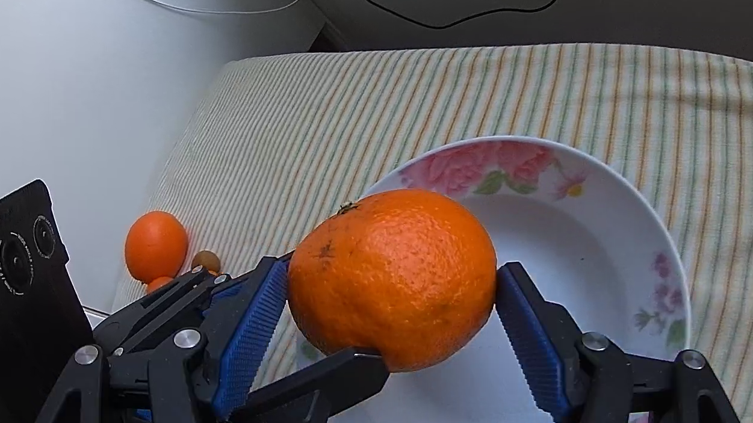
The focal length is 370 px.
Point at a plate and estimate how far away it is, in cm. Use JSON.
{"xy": [594, 236], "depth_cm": 13.3}
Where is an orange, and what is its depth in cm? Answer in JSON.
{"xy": [393, 279], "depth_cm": 9.6}
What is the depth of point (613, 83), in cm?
17.4
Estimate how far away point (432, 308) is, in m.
0.10
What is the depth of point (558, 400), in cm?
6.1
